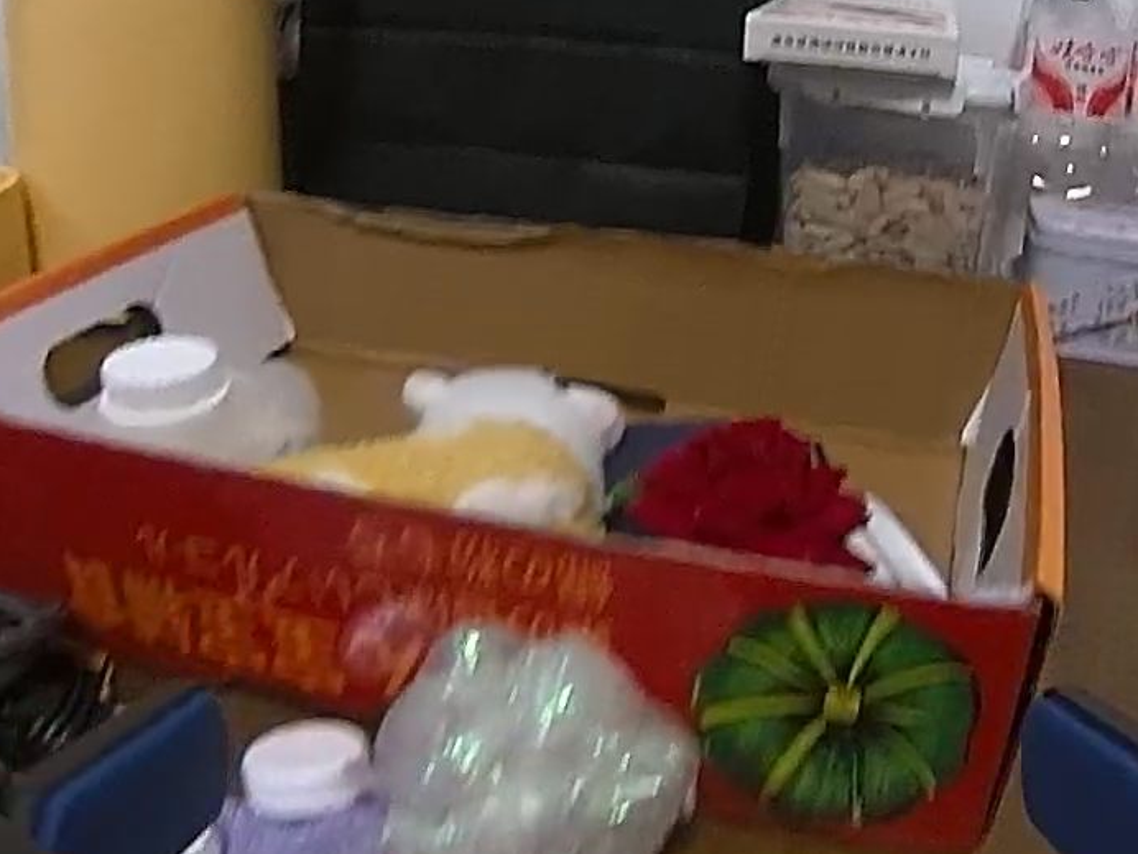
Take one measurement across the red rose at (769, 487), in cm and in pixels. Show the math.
Actual size: about 5.4 cm
Endpoints: (648, 467), (864, 503)
Size in the image = sqrt((864 - 648)^2 + (503 - 467)^2) = 219 px
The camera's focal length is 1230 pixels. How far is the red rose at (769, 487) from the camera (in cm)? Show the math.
Distance from the camera = focal length * actual size / size in the image = 1230 * 5.4 / 219 = 30.3 cm
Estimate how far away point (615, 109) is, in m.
0.606
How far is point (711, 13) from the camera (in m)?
0.574
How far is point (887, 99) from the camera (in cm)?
54.1
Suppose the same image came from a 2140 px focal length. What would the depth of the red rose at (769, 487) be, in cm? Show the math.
Distance from the camera = focal length * actual size / size in the image = 2140 * 5.4 / 219 = 52.8 cm
